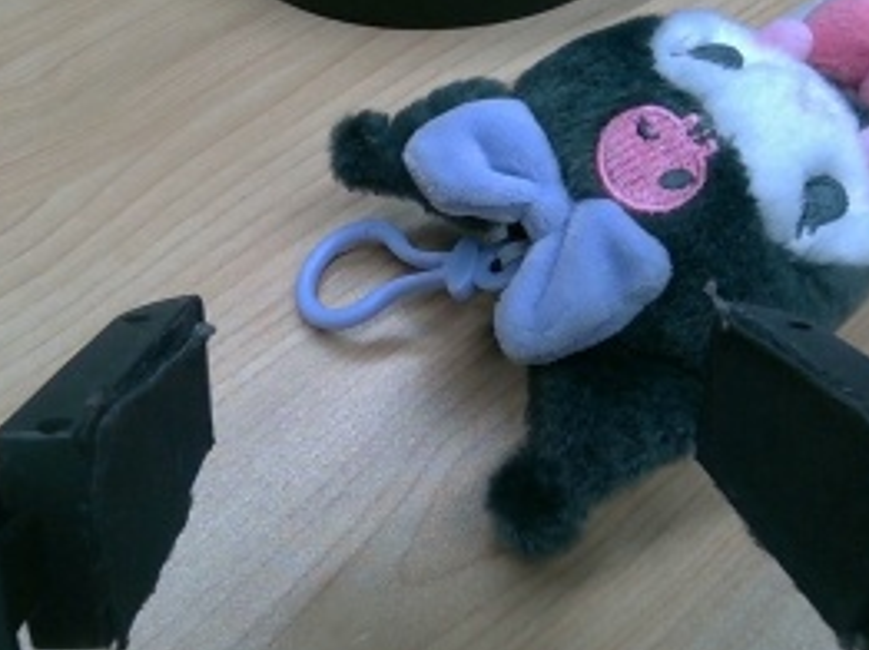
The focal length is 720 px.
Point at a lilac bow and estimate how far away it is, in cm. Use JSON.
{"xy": [482, 164], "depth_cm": 12.4}
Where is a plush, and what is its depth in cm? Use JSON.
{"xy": [688, 170], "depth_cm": 11.6}
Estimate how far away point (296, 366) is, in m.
0.15
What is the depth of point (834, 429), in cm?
7.1
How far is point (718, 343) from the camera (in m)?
0.09
